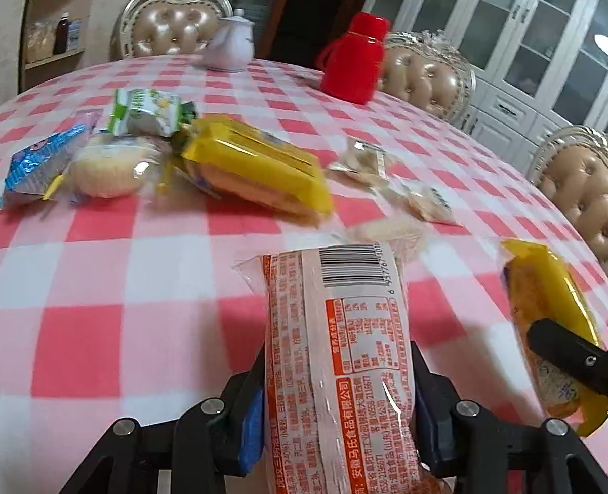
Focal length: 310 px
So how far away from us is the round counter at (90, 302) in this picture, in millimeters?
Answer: 146 millimeters.
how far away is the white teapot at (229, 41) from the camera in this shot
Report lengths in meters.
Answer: 0.574 meters.
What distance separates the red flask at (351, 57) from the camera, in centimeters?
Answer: 59.7 centimeters.
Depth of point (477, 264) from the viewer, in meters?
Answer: 0.265 meters.
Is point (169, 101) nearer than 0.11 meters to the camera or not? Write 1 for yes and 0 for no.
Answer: 0
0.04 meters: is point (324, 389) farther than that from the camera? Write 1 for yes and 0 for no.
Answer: 1
